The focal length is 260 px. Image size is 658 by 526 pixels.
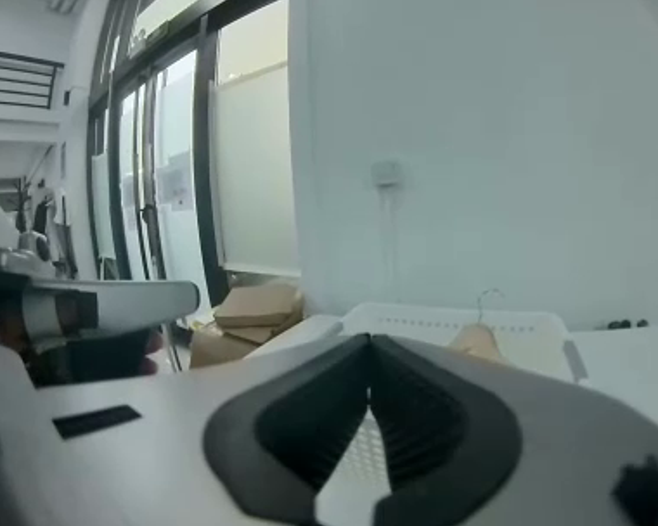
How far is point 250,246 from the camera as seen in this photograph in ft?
5.486

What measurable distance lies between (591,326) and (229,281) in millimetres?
2008

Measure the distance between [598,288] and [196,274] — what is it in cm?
232.4

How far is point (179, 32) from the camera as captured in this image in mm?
1436

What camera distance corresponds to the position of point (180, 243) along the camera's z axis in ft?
6.491

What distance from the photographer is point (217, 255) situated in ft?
5.937

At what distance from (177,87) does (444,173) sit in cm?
213.5

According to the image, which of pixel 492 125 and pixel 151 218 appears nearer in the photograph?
pixel 492 125

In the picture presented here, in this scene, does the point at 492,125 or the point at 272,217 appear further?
the point at 272,217

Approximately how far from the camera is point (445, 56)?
0.628m

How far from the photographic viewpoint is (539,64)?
49.8 cm

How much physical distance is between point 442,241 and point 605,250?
55.4 centimetres

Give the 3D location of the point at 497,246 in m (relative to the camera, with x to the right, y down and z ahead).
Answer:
(0.532, -0.034, 0.726)

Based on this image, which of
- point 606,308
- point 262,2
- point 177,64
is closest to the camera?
point 606,308

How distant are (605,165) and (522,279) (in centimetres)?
46.4

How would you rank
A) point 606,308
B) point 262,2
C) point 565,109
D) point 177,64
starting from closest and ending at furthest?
point 565,109 → point 606,308 → point 262,2 → point 177,64

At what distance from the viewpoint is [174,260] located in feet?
6.861

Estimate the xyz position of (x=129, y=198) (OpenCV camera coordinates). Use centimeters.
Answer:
(-194.0, -52.7, 220.7)

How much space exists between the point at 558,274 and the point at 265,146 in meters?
1.536

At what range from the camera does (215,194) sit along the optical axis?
1.710 m

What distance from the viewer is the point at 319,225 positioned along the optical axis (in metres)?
1.005

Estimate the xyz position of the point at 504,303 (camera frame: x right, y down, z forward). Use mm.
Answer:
(572, 158, 760)
